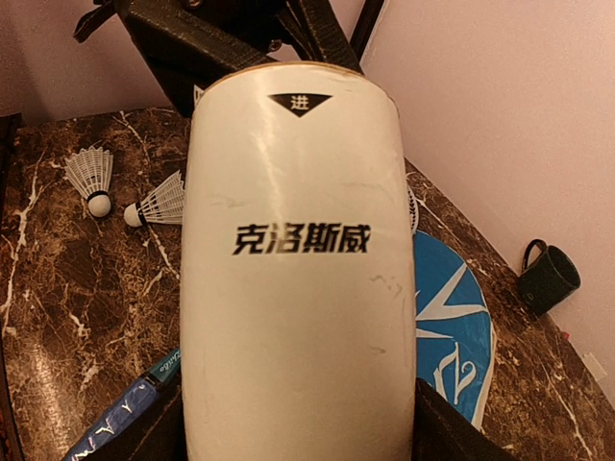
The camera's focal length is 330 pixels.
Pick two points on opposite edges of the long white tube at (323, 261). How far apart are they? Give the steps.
Physical size ≈ 5.2 cm
Endpoints: (182, 261), (413, 261)
Apparent size = 413 - 182 = 231 px
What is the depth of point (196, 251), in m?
0.066
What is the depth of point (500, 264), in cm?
50.2
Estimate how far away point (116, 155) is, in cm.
41.3
